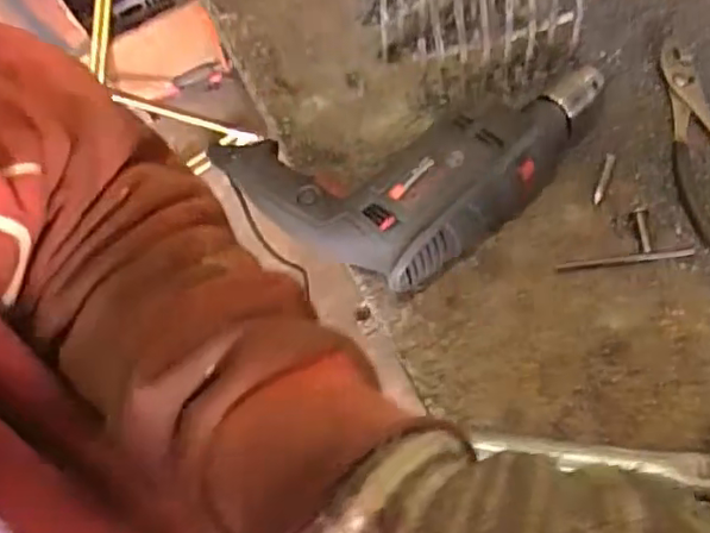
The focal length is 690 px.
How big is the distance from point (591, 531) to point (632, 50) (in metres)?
0.526

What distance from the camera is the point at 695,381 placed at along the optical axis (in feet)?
1.532

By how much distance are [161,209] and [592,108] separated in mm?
403

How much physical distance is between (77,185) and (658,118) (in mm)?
452

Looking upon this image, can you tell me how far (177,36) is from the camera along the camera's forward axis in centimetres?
153.1

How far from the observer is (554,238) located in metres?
0.520

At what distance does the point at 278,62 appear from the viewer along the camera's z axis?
639 millimetres

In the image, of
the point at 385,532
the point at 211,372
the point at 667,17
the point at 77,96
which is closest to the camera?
the point at 385,532

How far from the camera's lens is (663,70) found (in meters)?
0.556

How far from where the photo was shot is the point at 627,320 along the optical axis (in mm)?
491

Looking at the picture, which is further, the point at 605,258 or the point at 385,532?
the point at 605,258

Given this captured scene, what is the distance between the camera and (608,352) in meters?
0.486

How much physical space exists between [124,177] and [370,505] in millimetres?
178

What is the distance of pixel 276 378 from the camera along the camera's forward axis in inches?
9.20

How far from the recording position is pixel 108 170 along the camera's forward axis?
297 mm

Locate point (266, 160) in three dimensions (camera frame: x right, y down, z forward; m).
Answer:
(-0.064, -0.082, 0.547)

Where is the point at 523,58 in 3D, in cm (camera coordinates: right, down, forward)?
(15.0, -18.3, 58.9)

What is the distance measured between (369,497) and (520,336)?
338 millimetres

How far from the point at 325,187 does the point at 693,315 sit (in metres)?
0.294

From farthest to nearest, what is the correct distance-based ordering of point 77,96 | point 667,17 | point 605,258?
point 667,17, point 605,258, point 77,96

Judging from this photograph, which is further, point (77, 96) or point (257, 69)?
point (257, 69)

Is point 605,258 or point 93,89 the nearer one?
point 93,89

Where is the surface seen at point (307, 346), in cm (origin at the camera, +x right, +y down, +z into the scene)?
(-1.5, 2.7, 24.3)
